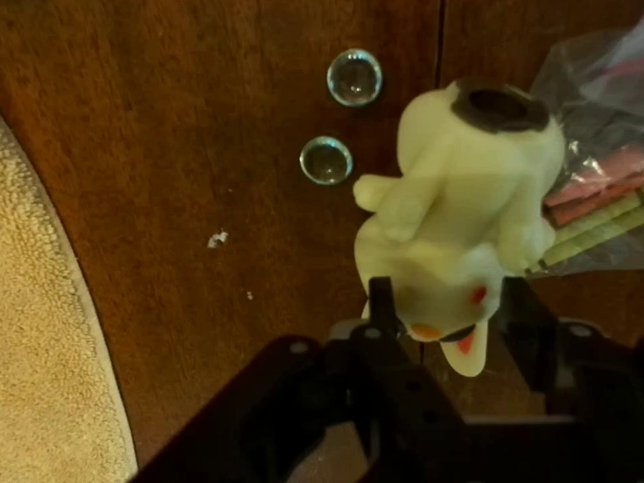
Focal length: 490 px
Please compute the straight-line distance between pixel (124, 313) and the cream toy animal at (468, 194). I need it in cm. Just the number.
18
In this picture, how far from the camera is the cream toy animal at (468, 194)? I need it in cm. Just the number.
13
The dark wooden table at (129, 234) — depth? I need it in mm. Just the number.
220
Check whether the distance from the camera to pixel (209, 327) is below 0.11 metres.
No
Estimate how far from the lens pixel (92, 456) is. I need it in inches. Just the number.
12
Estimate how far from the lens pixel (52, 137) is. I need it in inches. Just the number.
8
